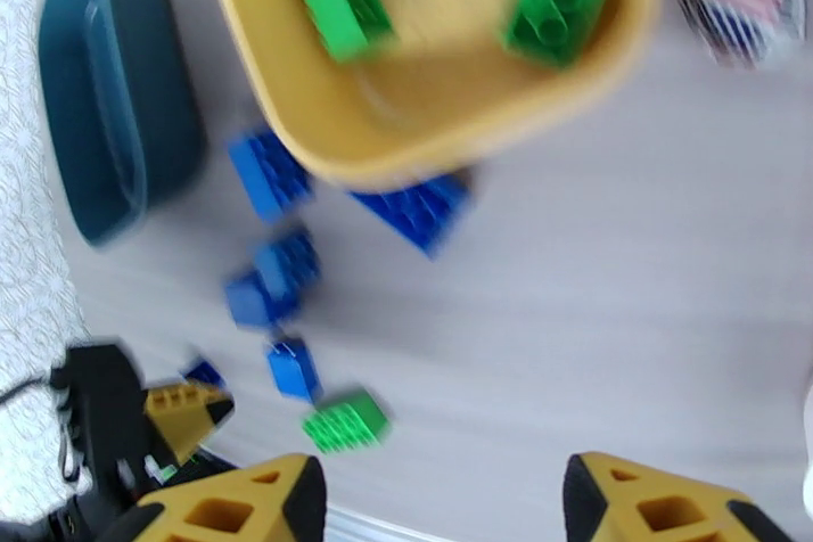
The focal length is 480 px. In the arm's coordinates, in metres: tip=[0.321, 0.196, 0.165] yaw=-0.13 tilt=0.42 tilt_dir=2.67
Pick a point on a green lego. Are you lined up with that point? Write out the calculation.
Green lego: at (352, 423)
Where the gripper would land: (580, 245)
Offset right in the image ≈ -0.130 m
Offset up in the image ≈ -0.136 m
Image right, in the arm's axes = (cos(yaw), sin(yaw)) = (cos(-0.13), sin(-0.13)) = (0.992, -0.130)
Image up, in the arm's axes = (-sin(yaw), cos(yaw)) = (0.130, 0.992)
Move = offset right * image right + offset up * image up = -0.130 * (0.992, -0.130) + (-0.136) * (0.130, 0.992) = (-0.147, -0.118) m
New position = tip + move = (0.321, 0.196) + (-0.147, -0.118) = (0.174, 0.078) m
Distance to move = sqrt((-0.147)^2 + (-0.118)^2) = 0.189 m
Lined up (within 0.02 m)? 0.189 >= 0.02, so no
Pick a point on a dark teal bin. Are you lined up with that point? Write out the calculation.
Dark teal bin: at (118, 14)
Where the gripper would land: (580, 245)
Offset right in the image ≈ -0.264 m
Offset up in the image ≈ 0.141 m
Image right, in the arm's axes = (cos(yaw), sin(yaw)) = (cos(-0.13), sin(-0.13)) = (0.992, -0.130)
Image up, in the arm's axes = (-sin(yaw), cos(yaw)) = (0.130, 0.992)
Move = offset right * image right + offset up * image up = -0.264 * (0.992, -0.130) + 0.141 * (0.130, 0.992) = (-0.244, 0.174) m
New position = tip + move = (0.321, 0.196) + (-0.244, 0.174) = (0.077, 0.370) m
Distance to move = sqrt((-0.244)^2 + 0.174^2) = 0.300 m
Lined up (within 0.02 m)? 0.300 >= 0.02, so no
